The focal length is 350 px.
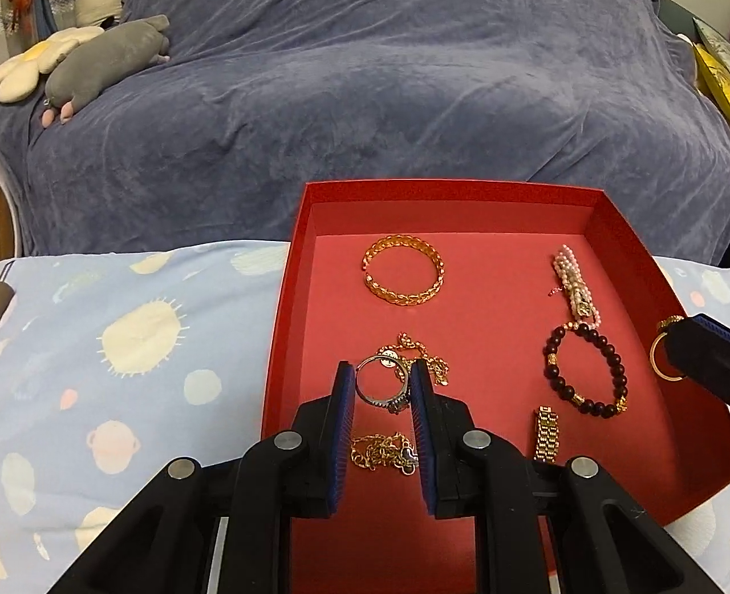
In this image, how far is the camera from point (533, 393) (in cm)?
18.4

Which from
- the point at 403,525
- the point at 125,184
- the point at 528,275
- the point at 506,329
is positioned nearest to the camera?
the point at 403,525

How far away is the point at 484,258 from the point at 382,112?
17.11 inches

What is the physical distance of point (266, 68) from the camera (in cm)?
63.1

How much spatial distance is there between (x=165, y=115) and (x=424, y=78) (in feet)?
1.700

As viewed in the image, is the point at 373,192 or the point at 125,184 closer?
the point at 373,192

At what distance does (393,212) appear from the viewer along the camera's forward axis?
256mm

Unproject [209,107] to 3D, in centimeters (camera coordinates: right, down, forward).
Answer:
(-30.8, -36.3, 56.8)

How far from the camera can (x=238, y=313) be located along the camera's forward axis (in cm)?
22.4

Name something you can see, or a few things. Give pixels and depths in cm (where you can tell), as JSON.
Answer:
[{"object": "silver ring", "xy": [383, 382]}, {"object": "dark bead bracelet", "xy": [585, 372]}, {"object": "gold cuff bracelet", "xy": [405, 269]}, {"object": "blue-grey cover", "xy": [383, 72], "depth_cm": 56.9}, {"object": "red tray", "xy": [686, 392]}, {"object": "gold watch band", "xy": [546, 433]}]

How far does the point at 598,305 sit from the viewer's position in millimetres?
220

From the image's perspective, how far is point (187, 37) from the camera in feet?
2.658

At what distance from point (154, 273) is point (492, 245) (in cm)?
26.5

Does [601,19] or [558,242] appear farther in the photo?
[601,19]

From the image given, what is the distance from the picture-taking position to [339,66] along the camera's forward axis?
590 millimetres

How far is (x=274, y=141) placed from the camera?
596mm

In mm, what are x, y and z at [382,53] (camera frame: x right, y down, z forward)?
(31, -527, 639)

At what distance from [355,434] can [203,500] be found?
11.8 cm
